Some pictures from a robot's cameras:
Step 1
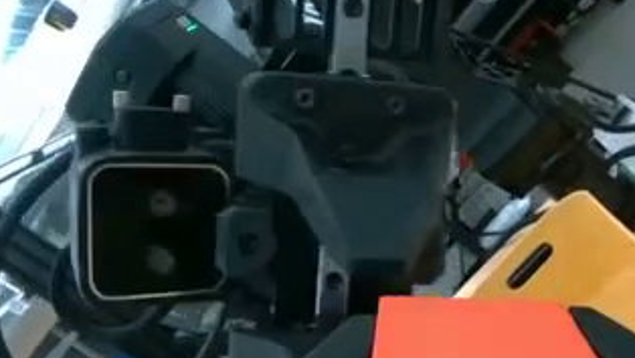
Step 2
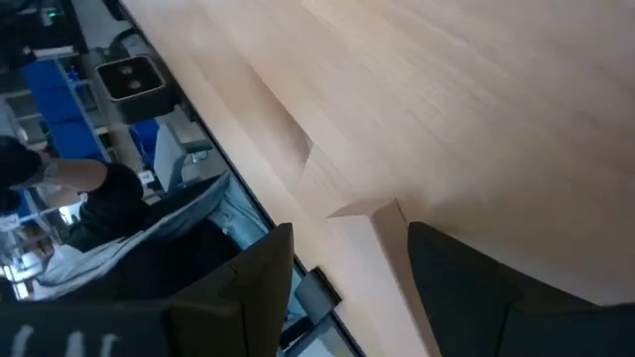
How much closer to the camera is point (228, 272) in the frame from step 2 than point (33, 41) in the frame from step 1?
4032 mm.
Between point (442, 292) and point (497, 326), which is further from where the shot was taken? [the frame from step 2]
Point (442, 292).
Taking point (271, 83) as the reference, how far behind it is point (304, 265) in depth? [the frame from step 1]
28 mm.
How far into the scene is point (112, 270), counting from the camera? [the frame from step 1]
208 mm.
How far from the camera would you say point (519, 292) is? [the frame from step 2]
60 mm.
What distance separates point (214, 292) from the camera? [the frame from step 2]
61 mm.
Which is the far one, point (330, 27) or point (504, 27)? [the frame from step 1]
Point (504, 27).
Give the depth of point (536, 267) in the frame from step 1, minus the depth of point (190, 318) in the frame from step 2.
437 mm.
